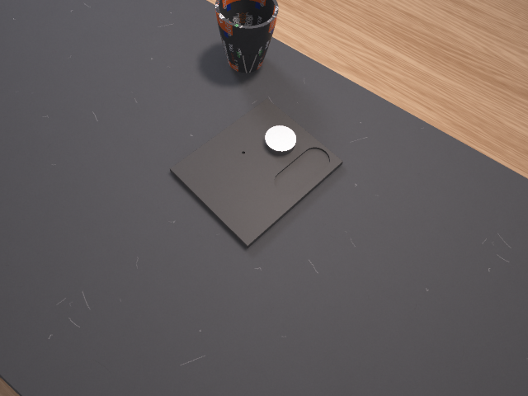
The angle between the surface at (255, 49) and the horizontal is 80°.
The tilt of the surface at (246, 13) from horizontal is 81°.
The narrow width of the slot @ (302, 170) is 37 millimetres.
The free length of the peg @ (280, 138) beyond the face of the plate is 10 millimetres.
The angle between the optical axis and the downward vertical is 28°.
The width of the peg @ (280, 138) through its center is 41 millimetres.
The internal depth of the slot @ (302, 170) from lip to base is 3 millimetres.
